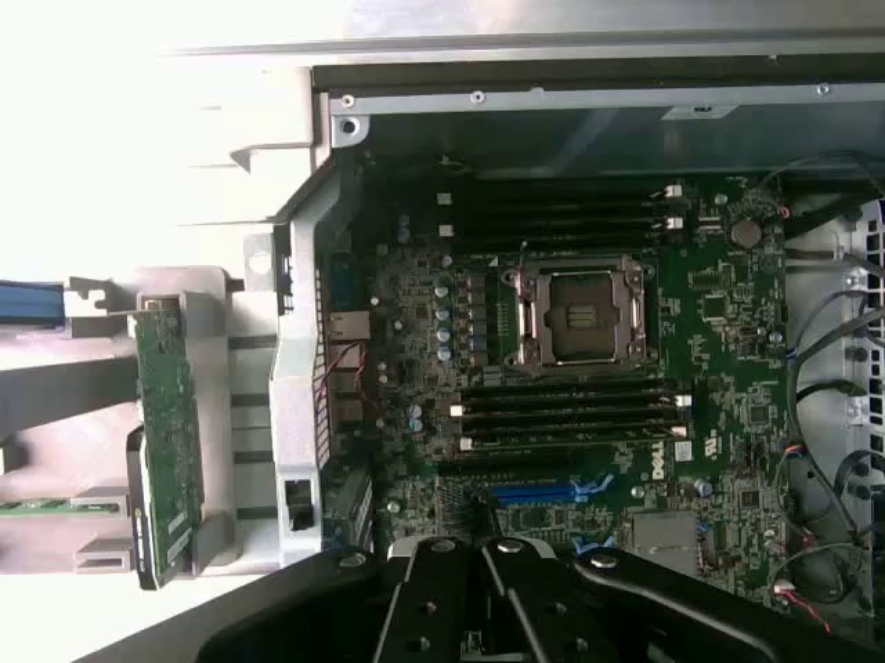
the processor socket physical width (cm):
8.3
the motherboard at (x=557, y=352) depth (from camera) (cm):
36.0
